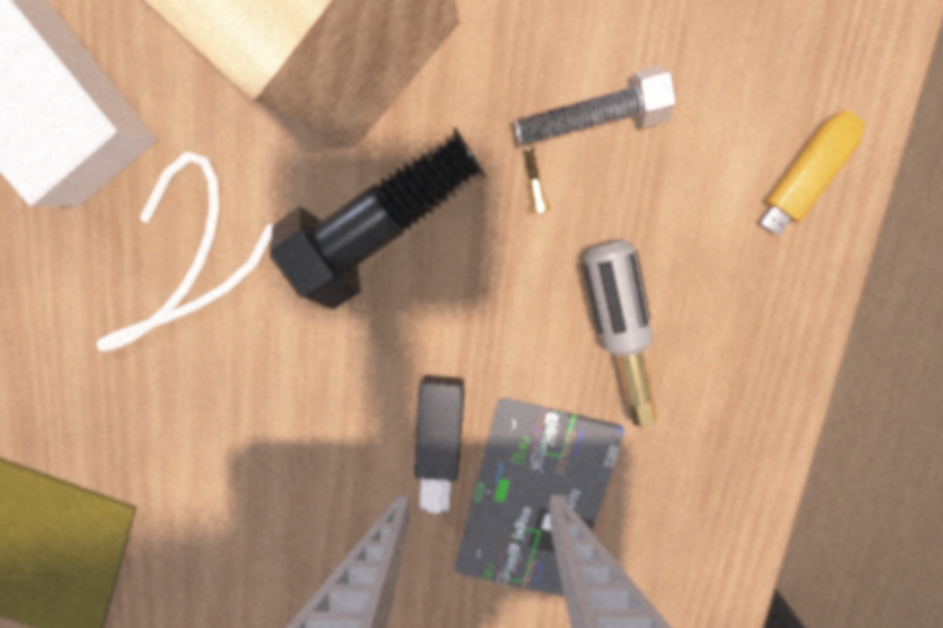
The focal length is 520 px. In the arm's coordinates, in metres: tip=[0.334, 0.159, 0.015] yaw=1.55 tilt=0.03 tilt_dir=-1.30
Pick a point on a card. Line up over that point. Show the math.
Card: at (524, 484)
Where the gripper would land: (483, 451)
Offset right in the image ≈ 0.017 m
Offset up in the image ≈ -0.016 m
Image right, in the arm's axes = (cos(yaw), sin(yaw)) = (cos(1.55), sin(1.55)) = (0.021, 1.000)
Image up, in the arm's axes = (-sin(yaw), cos(yaw)) = (-1.000, 0.021)
Move = offset right × image right + offset up × image up = 0.017 × (0.021, 1.000) + (-0.016) × (-1.000, 0.021) = (0.016, 0.017) m
Goal = tip + move = (0.334, 0.159) + (0.016, 0.017) = (0.350, 0.176) m
Distance to move = √(0.016² + 0.017²) = 0.023 m
Lined up before moving (within 0.02 m)? 0.023 ≥ 0.02, so no
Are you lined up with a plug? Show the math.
Plug: at (438, 439)
Where the gripper would land: (483, 451)
Offset right in the image ≈ -0.017 m
Offset up in the image ≈ 0.011 m
Image right, in the arm's axes = (cos(yaw), sin(yaw)) = (cos(1.55), sin(1.55)) = (0.021, 1.000)
Image up, in the arm's axes = (-sin(yaw), cos(yaw)) = (-1.000, 0.021)
Move = offset right × image right + offset up × image up = -0.017 × (0.021, 1.000) + 0.011 × (-1.000, 0.021) = (-0.011, -0.017) m
Goal = tip + move = (0.334, 0.159) + (-0.011, -0.017) = (0.323, 0.142) m
Distance to move = √((-0.011)² + (-0.017)²) = 0.02025 m
Lined up (within 0.02 m)? 0.02025 ≥ 0.02, so no
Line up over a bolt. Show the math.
Bolt: at (366, 223)
Where the gripper would land: (483, 451)
Offset right in the image ≈ -0.037 m
Offset up in the image ≈ 0.094 m
Image right, in the arm's axes = (cos(yaw), sin(yaw)) = (cos(1.55), sin(1.55)) = (0.021, 1.000)
Image up, in the arm's axes = (-sin(yaw), cos(yaw)) = (-1.000, 0.021)
Move = offset right × image right + offset up × image up = -0.037 × (0.021, 1.000) + 0.094 × (-1.000, 0.021) = (-0.095, -0.035) m
Goal = tip + move = (0.334, 0.159) + (-0.095, -0.035) = (0.239, 0.124) m
Distance to move = √((-0.095)² + (-0.035)²) = 0.101 m
Lined up before moving (within 0.02 m)? 0.101 ≥ 0.02, so no
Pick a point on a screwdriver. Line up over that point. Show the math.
Screwdriver: at (623, 318)
Where the gripper would land: (483, 451)
Offset right in the image ≈ 0.051 m
Offset up in the image ≈ 0.060 m
Image right, in the arm's axes = (cos(yaw), sin(yaw)) = (cos(1.55), sin(1.55)) = (0.021, 1.000)
Image up, in the arm's axes = (-sin(yaw), cos(yaw)) = (-1.000, 0.021)
Move = offset right × image right + offset up × image up = 0.051 × (0.021, 1.000) + 0.060 × (-1.000, 0.021) = (-0.059, 0.052) m
Goal = tip + move = (0.334, 0.159) + (-0.059, 0.052) = (0.275, 0.211) m
Distance to move = √((-0.059)² + 0.052²) = 0.079 m
Lined up before moving (within 0.02 m)? 0.079 ≥ 0.02, so no
